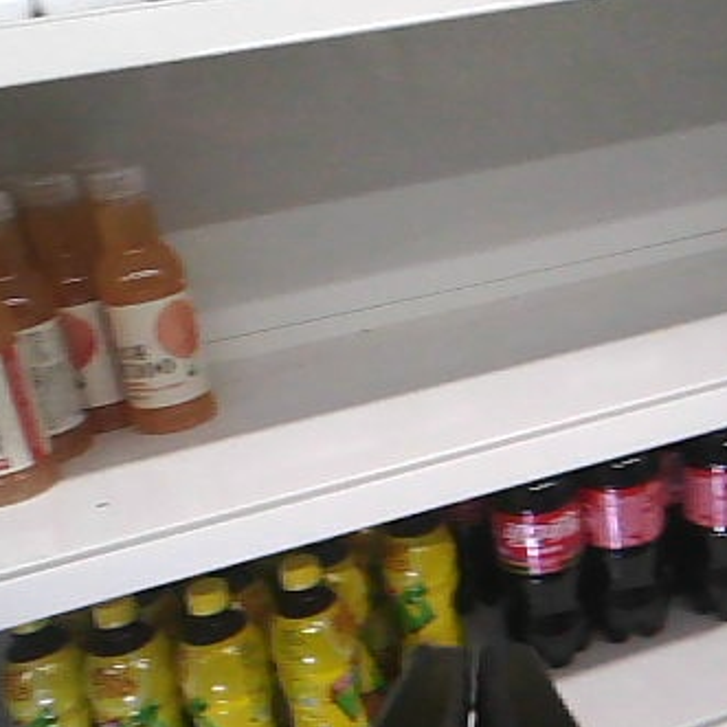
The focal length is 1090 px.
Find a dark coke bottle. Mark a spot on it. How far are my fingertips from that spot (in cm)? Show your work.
Where the fingertips would meet: at (471, 725), depth ≈ 12.0 cm
Dark coke bottle: at (534, 519), depth ≈ 93.7 cm
Forward = object depth − fingertip depth = 93.7 − 12.0 = 81.7 cm
Right of the fingertips ≈ 5.5 cm
Down from the fingertips ≈ 2.7 cm
Total distance = √(forward² + right² + down²) = √(81.7² + 5.5² + 2.7²) = 81.9 cm
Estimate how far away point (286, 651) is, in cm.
82.0
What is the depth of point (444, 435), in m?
0.777
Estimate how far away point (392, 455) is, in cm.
75.7
